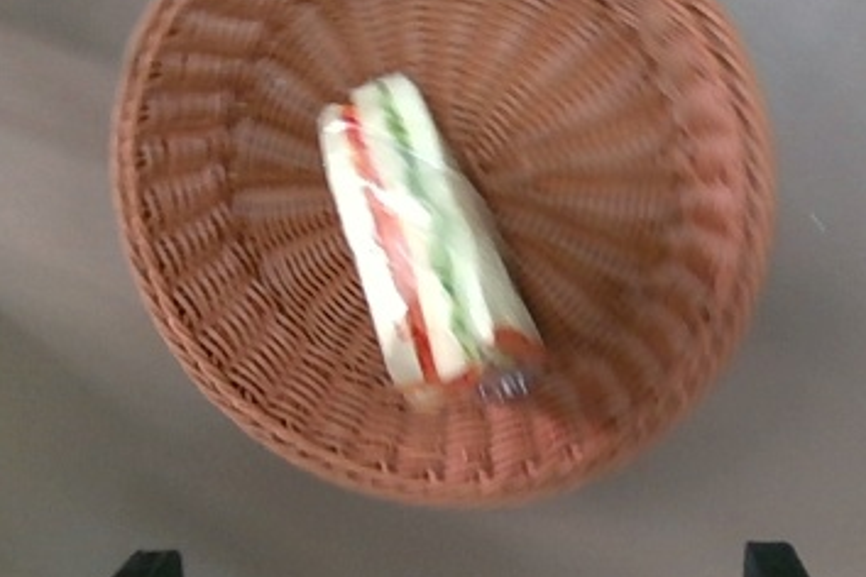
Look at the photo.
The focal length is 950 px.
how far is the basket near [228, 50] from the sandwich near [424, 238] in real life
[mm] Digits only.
142
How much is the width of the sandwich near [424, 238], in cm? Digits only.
5.9
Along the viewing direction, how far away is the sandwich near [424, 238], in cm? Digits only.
38.0
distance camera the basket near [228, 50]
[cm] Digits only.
43.8
